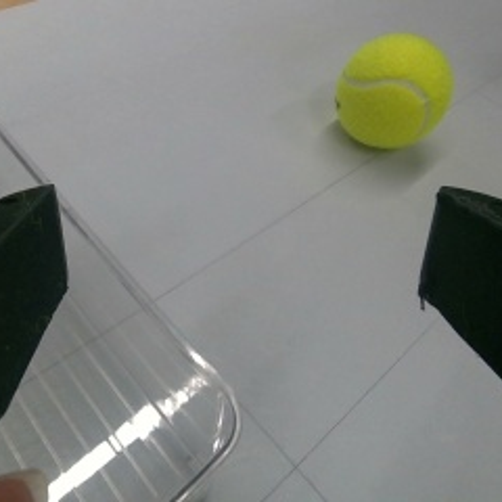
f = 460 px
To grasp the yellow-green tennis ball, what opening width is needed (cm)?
6.2 cm
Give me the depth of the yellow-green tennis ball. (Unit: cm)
24.7 cm
